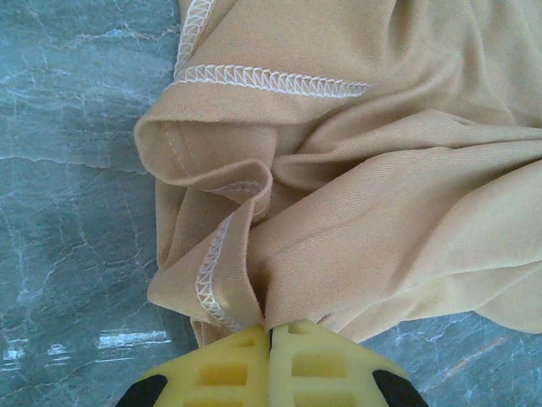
**distance camera the shirt seen at 383,196
Answer in a sentence.**
That's 12cm.

**4.4cm — is the bench seen at 62,215 closer than that to the camera? True or false?**
False.

**Does the point at 124,307 lie beyond 20cm of the camera? True or false?**
False.

**Length of the straight line joining the shirt seen at 383,196 and the bench seen at 62,215? Answer in a sentence.**
It comes to 11cm.

**Okay, the point at 27,399 versus the point at 438,399: which one's closer to the camera? Tell me briefly.**
The point at 27,399, I think.

